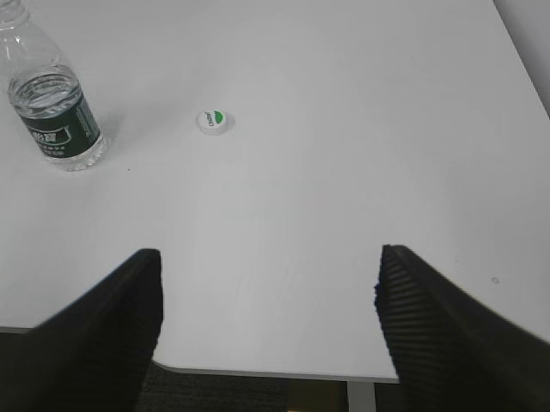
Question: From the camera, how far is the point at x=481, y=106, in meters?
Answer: About 0.505 m.

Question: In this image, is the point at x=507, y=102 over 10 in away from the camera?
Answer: yes

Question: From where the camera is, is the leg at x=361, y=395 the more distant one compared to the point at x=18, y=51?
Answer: yes

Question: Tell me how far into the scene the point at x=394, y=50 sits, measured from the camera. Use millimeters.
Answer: About 562 mm.

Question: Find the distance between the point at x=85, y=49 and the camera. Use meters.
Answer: Roughly 0.538 m from the viewpoint.

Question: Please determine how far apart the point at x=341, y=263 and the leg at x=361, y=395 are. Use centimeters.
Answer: About 11.6 cm apart.

